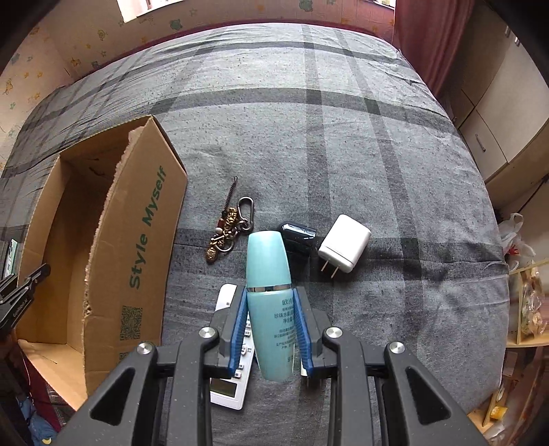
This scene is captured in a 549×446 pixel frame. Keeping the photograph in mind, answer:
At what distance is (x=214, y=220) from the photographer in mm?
250

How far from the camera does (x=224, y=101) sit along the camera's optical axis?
328mm

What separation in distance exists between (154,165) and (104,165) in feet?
0.448

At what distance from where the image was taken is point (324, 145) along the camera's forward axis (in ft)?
0.915

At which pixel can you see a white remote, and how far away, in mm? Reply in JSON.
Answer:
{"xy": [238, 391], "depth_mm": 172}

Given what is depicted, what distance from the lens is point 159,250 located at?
20.6 cm

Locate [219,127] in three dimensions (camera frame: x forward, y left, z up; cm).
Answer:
(30.3, 8.4, 18.0)

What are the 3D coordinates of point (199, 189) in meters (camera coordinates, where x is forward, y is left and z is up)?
(0.263, 0.094, 0.064)

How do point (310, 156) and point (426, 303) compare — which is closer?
point (426, 303)

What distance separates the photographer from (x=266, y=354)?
102mm

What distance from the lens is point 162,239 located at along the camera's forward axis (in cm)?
21.1

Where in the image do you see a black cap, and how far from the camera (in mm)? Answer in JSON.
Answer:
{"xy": [298, 235], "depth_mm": 207}

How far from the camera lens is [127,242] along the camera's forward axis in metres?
0.152

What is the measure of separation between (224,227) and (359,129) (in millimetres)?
263

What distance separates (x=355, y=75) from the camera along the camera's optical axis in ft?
1.169

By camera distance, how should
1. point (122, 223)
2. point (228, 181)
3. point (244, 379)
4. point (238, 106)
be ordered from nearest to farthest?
point (122, 223)
point (244, 379)
point (228, 181)
point (238, 106)

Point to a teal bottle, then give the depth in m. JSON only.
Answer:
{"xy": [269, 274], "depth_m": 0.108}

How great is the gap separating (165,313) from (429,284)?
319 millimetres

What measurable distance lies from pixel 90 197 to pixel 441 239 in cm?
56.6

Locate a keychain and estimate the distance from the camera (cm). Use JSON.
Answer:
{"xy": [230, 230], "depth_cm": 24.5}

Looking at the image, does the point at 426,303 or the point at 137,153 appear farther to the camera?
the point at 426,303

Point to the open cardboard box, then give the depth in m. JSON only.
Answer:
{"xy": [113, 247], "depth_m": 0.134}

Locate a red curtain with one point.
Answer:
(425, 41)
